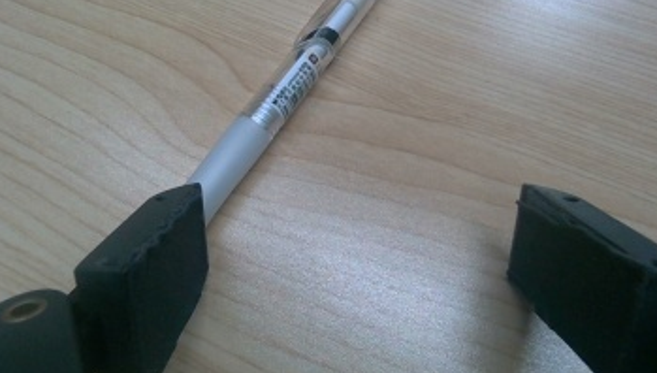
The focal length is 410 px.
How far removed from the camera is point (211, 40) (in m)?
0.143

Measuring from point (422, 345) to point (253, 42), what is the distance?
0.362 ft

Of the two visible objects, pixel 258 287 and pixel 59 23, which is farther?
pixel 59 23

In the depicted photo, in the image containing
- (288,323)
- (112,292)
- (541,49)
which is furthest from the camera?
(541,49)

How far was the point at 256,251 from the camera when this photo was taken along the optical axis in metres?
0.106

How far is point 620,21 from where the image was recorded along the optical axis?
14.8cm

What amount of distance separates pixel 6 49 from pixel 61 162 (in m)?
0.058

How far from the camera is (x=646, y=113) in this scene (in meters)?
0.128

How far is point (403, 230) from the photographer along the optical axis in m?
0.109

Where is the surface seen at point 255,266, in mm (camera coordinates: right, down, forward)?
(-19, 20, 105)

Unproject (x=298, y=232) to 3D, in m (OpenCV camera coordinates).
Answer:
(-0.008, 0.012, 0.109)

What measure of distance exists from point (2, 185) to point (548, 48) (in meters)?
0.178

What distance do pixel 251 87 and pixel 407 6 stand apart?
0.221ft

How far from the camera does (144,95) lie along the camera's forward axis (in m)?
0.131

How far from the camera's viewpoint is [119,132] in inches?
4.86

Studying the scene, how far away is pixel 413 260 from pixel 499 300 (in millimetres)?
23

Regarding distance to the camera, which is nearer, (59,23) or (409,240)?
(409,240)

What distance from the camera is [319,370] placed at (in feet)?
0.306

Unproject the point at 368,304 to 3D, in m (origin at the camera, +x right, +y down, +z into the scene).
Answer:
(0.010, 0.029, 0.100)

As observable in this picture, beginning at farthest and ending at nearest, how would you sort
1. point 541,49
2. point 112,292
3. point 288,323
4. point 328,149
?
point 541,49 > point 328,149 > point 288,323 > point 112,292

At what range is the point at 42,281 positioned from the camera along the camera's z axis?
101mm

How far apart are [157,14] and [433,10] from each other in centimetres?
10.2
